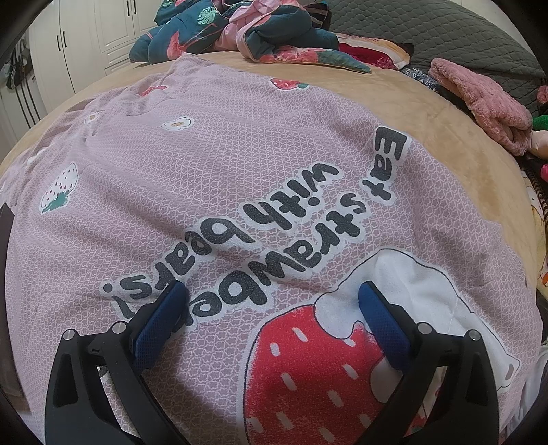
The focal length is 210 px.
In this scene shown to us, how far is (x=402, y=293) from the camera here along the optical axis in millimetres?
83

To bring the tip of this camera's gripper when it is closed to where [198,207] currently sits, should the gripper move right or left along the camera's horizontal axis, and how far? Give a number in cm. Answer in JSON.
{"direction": "left", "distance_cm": 4.0}

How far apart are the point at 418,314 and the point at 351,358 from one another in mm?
38

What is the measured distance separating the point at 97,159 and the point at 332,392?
0.797ft

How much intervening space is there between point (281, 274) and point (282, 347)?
33 mm

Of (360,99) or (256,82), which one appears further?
(360,99)

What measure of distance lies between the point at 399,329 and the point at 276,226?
74 mm

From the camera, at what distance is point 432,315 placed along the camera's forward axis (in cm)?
7.2

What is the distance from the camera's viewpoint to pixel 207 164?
0.123 m

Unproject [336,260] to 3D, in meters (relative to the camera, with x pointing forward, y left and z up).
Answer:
(0.096, -0.031, -0.017)

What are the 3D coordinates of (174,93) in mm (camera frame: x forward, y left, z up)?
(230, 137, 186)

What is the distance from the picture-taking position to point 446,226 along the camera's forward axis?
0.282 ft

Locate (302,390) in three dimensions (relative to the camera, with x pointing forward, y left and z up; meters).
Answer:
(0.063, -0.012, -0.065)

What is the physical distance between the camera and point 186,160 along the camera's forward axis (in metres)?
0.127

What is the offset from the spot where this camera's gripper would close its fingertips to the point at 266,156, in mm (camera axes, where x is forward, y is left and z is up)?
(2, 5, 81)

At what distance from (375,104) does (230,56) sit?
20.43 inches

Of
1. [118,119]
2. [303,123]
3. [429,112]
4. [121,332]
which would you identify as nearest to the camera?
[121,332]

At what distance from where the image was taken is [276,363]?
2.80 inches

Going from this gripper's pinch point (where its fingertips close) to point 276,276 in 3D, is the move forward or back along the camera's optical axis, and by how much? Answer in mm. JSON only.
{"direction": "back", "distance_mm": 37}

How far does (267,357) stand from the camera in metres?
0.073

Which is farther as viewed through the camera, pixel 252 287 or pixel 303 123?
pixel 303 123

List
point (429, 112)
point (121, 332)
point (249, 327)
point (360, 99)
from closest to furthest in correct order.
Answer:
point (121, 332), point (249, 327), point (360, 99), point (429, 112)

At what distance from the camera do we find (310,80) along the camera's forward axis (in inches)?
11.97

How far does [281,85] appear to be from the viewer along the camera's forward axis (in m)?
0.196

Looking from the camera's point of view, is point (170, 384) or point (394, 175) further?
point (394, 175)

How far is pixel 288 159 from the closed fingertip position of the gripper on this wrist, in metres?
0.080

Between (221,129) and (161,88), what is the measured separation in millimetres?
230
